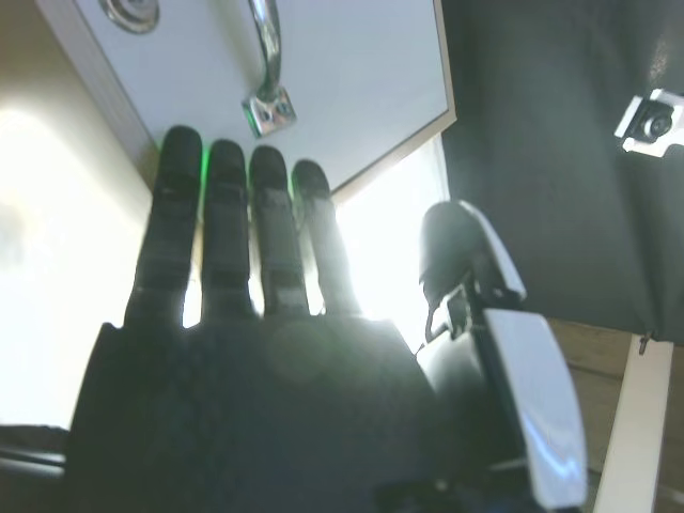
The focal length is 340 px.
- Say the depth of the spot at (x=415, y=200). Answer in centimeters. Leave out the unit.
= 69.0
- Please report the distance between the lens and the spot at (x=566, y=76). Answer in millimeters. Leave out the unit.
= 671
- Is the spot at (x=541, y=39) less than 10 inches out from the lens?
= no
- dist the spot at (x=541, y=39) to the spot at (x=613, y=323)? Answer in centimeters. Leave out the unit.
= 73.7
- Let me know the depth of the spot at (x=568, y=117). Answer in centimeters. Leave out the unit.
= 71.1
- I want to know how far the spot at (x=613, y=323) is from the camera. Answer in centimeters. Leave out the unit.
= 89.8
